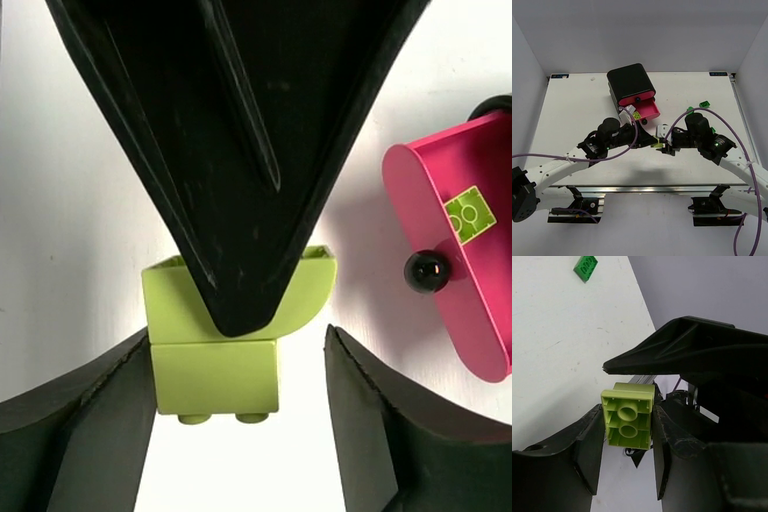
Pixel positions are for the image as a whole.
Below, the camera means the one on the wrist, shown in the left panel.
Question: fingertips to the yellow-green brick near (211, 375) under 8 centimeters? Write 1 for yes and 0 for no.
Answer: 1

